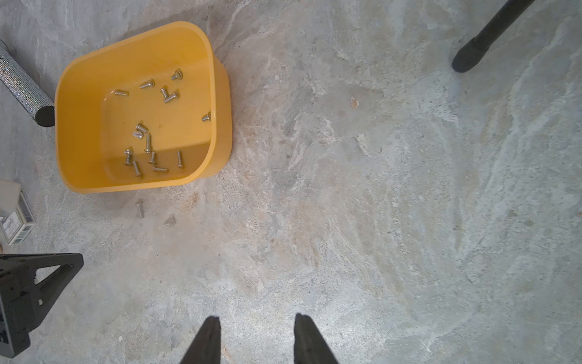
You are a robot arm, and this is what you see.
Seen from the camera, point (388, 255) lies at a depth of 0.275 m.
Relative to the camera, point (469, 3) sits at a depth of 0.261 m.
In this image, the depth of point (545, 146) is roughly 0.248 m.
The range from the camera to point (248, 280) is 0.309 m.
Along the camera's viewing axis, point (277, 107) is 0.302 m out.
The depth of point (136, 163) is 0.345 m.
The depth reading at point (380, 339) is 0.275 m.
